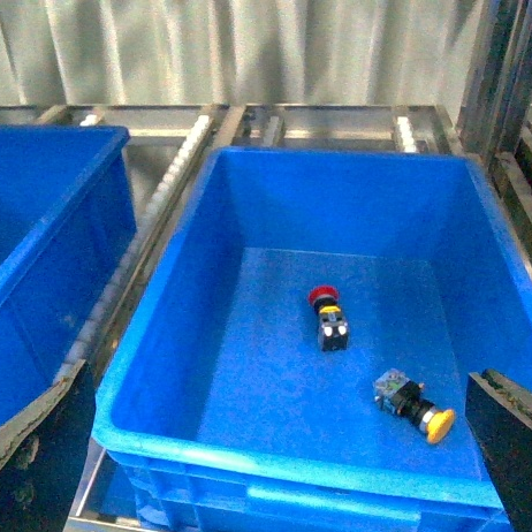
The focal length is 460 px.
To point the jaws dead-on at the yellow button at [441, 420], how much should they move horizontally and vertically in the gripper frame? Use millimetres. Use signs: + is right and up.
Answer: 185, -267
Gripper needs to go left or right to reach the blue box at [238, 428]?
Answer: left
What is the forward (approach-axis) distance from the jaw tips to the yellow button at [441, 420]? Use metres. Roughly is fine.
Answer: 0.24
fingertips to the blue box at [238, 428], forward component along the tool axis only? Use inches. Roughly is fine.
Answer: 10
